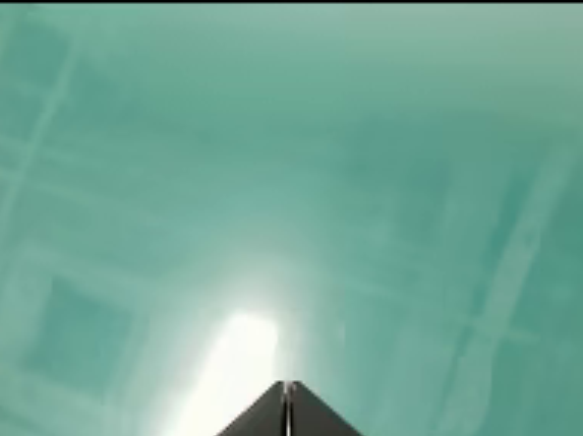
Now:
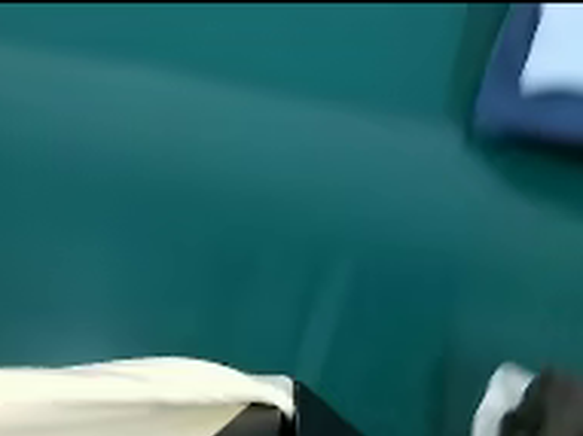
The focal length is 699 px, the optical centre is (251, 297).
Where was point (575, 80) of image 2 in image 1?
out of view
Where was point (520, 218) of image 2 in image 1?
out of view
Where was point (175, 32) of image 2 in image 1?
out of view
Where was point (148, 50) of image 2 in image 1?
out of view
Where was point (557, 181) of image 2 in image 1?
out of view
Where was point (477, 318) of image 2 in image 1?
out of view
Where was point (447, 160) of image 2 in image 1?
out of view
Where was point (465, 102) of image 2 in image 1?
out of view
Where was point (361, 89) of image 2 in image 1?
out of view
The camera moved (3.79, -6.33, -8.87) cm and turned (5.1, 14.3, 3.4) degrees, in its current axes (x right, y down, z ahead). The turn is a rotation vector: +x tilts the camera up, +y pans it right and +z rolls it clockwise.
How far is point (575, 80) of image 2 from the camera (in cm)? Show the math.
Same point in image 1: out of view, so can't triangulate
Depth: about 53.7 cm
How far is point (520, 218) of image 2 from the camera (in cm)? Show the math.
Same point in image 1: out of view, so can't triangulate
Depth: about 54.4 cm
